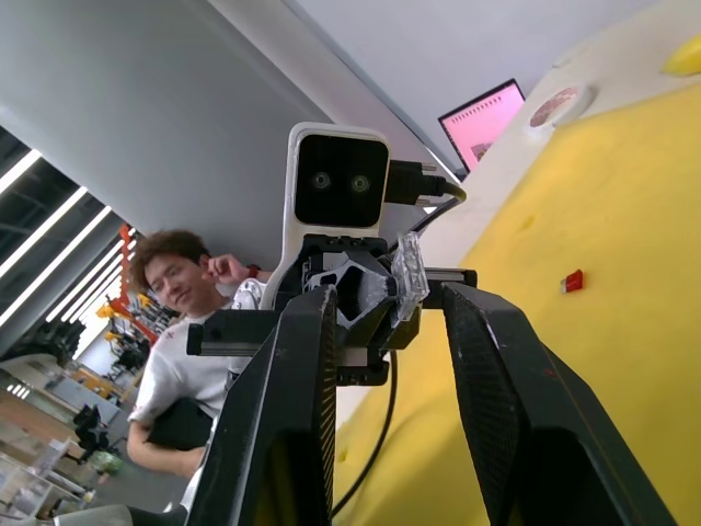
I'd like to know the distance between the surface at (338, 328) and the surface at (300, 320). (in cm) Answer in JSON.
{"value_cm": 5.6}

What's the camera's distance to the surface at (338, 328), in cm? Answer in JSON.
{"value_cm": 13.1}

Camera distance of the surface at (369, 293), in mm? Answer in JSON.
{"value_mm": 110}

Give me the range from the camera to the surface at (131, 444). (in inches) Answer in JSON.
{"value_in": 44.9}

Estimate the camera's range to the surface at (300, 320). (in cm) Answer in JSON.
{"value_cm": 7.6}

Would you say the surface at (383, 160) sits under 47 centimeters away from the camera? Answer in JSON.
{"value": true}

